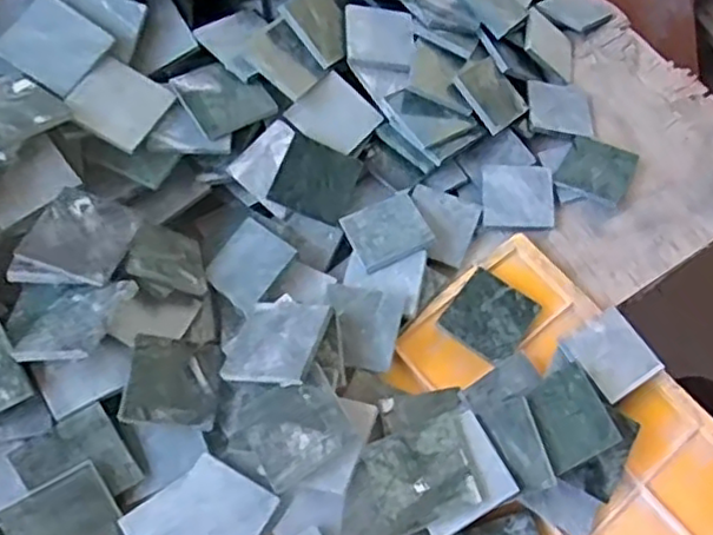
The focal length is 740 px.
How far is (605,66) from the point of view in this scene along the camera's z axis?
1.870 feet

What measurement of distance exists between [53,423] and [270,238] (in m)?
0.154

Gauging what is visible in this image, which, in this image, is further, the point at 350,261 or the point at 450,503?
the point at 350,261

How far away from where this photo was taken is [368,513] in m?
0.391

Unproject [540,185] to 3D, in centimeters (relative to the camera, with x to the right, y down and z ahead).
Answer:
(12.9, -5.7, 50.0)

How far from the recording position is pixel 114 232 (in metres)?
0.457

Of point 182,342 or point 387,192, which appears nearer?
point 182,342

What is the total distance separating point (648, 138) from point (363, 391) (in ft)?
0.925

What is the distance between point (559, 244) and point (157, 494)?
28.4 centimetres

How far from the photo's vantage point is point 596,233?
1.599 ft

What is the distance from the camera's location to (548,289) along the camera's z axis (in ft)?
1.512

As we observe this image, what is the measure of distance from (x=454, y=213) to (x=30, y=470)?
0.285 meters

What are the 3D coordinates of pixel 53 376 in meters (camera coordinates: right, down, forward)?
(-0.161, 0.059, 0.449)

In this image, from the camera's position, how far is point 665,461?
1.330 feet

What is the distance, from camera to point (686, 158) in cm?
50.7

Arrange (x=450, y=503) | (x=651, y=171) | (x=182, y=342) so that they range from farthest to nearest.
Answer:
(x=651, y=171)
(x=182, y=342)
(x=450, y=503)

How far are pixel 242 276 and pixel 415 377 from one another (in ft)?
0.409

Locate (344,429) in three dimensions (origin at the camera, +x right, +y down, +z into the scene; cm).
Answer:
(-0.3, 8.4, 39.7)

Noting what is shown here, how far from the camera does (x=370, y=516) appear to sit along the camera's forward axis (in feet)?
1.282

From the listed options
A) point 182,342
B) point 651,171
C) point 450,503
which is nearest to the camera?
point 450,503

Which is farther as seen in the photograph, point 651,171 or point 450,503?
point 651,171

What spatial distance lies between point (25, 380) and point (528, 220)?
0.309 meters

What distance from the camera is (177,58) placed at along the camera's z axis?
0.510m
